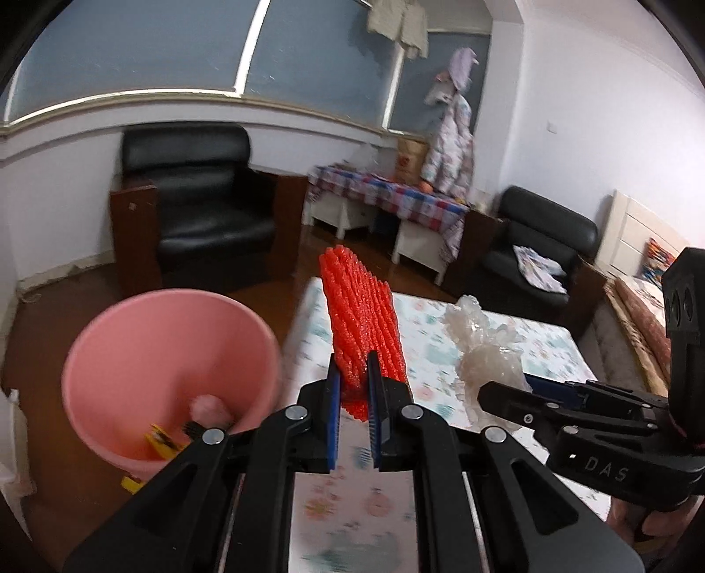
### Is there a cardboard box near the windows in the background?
Yes, there is.

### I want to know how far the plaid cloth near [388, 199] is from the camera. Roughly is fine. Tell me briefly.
6 feet from the camera.

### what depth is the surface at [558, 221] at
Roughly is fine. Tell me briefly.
5 feet, roughly.

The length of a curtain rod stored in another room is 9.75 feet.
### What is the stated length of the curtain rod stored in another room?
9.75 feet

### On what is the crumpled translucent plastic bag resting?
The crumpled plastic bag is on the table covered with a floral-patterned cloth.

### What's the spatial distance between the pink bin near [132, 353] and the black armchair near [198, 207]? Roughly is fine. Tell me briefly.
Approximately 4 feet.

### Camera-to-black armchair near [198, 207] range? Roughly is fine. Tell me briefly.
Maybe 4 feet.

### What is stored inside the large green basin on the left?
The large basin on the left is pink rather than green, and it holds a few small items, including something yellow.

